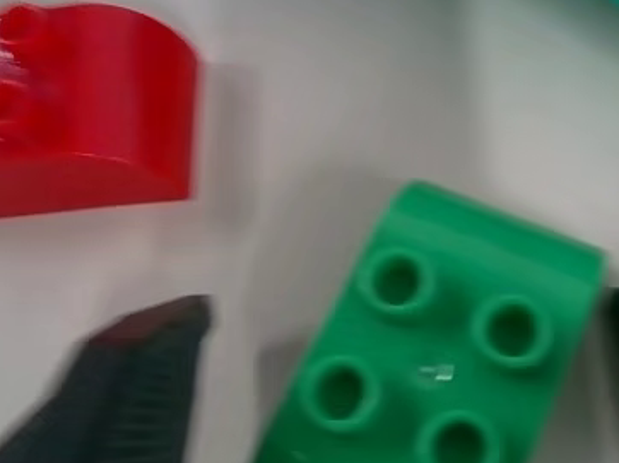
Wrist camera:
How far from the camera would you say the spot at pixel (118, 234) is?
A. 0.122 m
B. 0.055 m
A
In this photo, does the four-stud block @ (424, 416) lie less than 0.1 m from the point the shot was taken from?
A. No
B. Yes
B
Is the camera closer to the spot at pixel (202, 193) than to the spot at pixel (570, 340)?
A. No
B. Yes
A
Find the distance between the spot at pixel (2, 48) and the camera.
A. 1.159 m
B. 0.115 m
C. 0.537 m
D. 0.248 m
B
